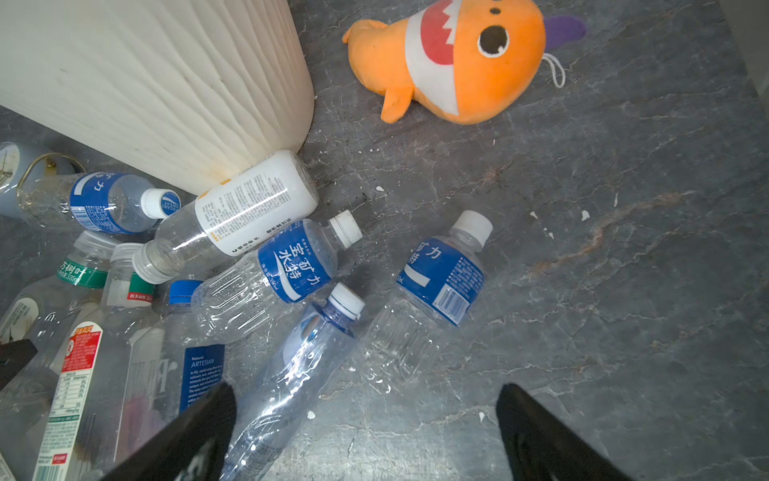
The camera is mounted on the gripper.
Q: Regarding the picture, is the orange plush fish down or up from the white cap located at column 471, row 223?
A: Up
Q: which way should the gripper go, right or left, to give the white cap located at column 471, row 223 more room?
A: Left
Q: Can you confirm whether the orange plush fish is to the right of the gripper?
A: Yep
